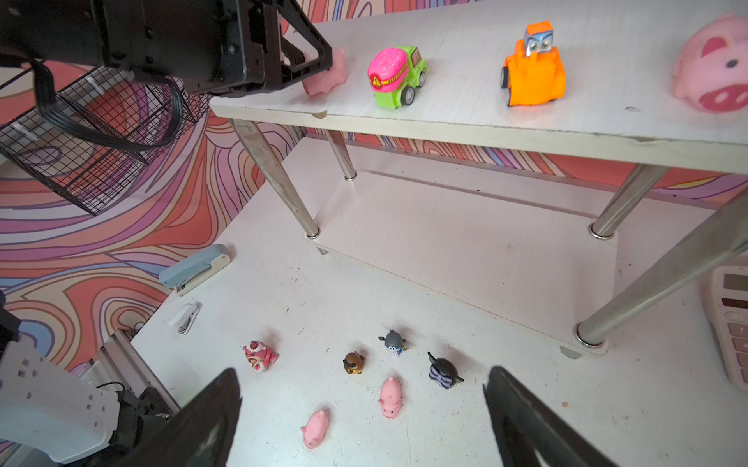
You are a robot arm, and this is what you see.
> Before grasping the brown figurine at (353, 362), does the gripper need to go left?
yes
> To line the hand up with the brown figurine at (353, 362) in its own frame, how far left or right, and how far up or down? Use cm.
left 1.5 / down 27.4
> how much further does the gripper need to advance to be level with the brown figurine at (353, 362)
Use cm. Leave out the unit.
22.6
